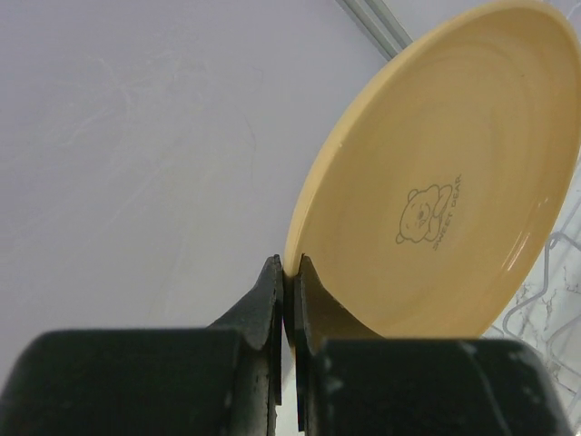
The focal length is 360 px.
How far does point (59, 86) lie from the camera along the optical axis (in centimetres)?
31.6

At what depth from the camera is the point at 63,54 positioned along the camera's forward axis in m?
0.31

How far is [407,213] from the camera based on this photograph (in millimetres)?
177

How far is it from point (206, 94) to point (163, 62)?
0.171 ft

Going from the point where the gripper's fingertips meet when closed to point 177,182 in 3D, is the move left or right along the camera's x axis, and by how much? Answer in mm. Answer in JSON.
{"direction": "left", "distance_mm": 130}

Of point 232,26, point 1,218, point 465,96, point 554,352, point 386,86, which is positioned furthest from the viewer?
point 232,26

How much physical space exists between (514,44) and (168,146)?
0.33m

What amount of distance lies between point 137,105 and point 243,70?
0.403 feet

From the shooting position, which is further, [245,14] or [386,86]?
[245,14]

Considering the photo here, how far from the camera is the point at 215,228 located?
434mm

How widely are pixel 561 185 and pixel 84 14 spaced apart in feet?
1.30

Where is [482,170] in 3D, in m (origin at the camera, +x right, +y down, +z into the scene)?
(0.103, -0.027, 0.195)

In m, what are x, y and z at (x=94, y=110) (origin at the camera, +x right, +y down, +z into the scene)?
(-0.191, -0.104, 0.336)

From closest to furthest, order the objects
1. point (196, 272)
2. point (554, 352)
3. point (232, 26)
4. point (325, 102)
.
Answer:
point (554, 352)
point (232, 26)
point (196, 272)
point (325, 102)

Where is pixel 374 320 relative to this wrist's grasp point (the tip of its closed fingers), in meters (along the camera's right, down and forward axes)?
(0.044, 0.036, 0.041)

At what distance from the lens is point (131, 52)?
33.8cm

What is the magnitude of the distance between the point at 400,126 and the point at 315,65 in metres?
0.33

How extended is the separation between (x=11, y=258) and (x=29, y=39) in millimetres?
197

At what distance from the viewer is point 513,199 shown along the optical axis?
0.21 metres

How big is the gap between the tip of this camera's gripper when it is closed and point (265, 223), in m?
0.32

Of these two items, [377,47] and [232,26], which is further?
[377,47]

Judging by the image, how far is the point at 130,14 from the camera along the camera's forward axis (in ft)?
1.08

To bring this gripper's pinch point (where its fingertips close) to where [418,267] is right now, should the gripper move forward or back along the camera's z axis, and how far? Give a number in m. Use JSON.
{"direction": "forward", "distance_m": 0.049}

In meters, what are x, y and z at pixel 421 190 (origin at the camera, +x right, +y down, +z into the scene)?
(0.063, -0.014, 0.177)

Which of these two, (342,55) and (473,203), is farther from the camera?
(342,55)

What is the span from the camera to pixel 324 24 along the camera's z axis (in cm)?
43.7

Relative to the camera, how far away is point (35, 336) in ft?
1.18
